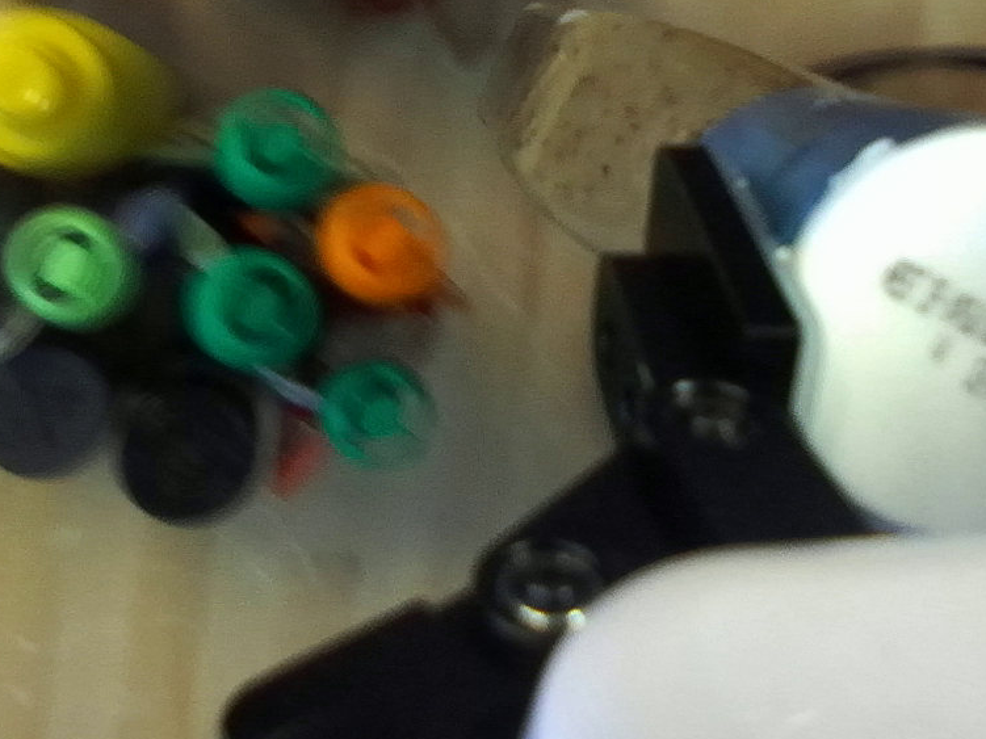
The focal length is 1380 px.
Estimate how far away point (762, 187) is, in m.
0.16
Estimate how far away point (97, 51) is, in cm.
38.3
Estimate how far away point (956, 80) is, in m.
0.52
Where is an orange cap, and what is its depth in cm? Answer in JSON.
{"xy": [380, 236], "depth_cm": 37.2}
